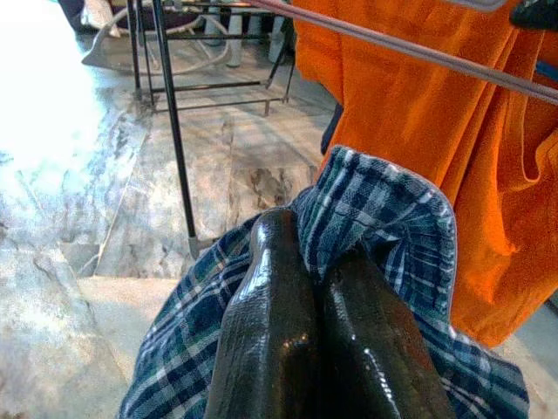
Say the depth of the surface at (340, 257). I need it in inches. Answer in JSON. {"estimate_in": 2.9}
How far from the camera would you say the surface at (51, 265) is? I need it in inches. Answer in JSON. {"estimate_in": 32.5}
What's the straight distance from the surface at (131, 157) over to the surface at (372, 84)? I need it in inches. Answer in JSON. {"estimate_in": 36.3}
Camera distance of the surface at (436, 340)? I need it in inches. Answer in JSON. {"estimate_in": 3.6}
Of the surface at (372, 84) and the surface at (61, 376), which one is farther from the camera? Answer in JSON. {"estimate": "surface at (61, 376)"}
